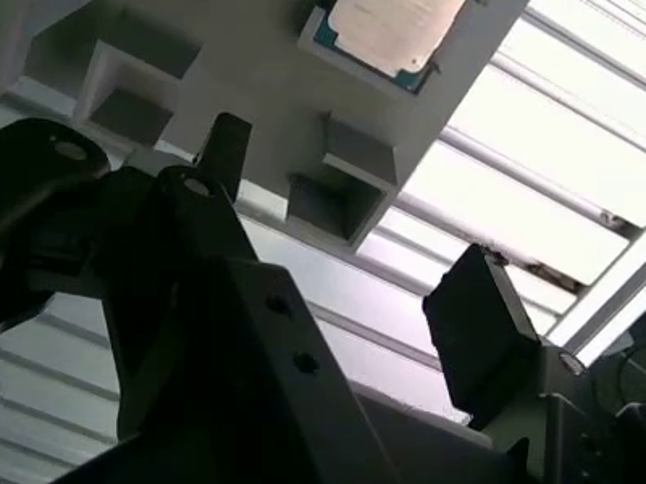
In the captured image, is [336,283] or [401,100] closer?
[401,100]

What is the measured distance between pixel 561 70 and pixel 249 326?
24.0cm

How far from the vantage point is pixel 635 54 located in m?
0.270

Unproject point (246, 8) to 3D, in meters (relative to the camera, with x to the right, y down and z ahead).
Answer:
(-0.031, -0.094, 0.257)

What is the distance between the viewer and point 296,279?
1.097 feet

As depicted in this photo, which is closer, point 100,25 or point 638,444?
point 638,444

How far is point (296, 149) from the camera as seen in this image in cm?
29.0

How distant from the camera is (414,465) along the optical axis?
8.2 centimetres

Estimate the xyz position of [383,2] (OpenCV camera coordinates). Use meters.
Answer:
(0.023, -0.090, 0.240)

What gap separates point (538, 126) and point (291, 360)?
0.244m

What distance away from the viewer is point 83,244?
0.098m

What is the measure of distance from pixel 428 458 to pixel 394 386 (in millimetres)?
296

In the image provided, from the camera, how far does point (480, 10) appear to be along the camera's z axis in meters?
0.254

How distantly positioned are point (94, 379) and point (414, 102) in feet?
0.813

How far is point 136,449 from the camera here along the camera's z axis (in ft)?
0.225

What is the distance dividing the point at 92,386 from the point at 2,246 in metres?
0.323

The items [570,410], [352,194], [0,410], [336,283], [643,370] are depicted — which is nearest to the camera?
[570,410]

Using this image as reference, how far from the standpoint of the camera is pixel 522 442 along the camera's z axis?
3.87 inches

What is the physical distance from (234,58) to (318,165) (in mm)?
60

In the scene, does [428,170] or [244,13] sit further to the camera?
[428,170]

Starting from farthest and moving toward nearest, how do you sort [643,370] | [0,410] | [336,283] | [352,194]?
[643,370]
[0,410]
[336,283]
[352,194]

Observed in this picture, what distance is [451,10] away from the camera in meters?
0.241

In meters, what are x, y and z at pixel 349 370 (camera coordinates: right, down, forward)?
(0.015, 0.074, 0.368)
